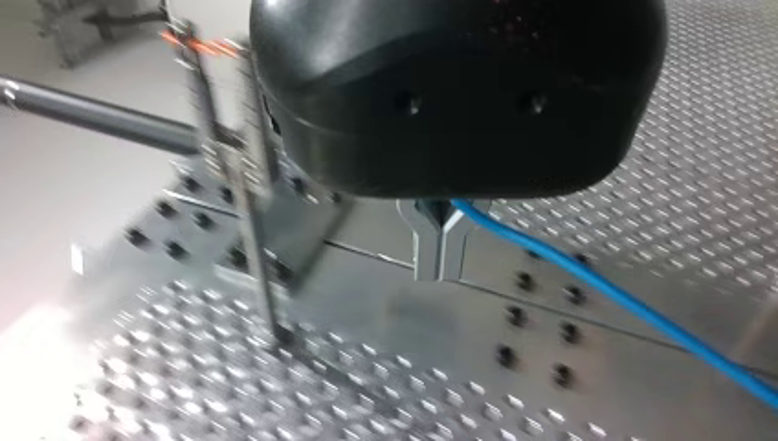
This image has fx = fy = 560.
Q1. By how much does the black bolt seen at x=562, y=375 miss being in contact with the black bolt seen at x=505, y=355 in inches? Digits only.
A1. 0.8

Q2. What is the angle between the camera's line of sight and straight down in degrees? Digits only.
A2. 49

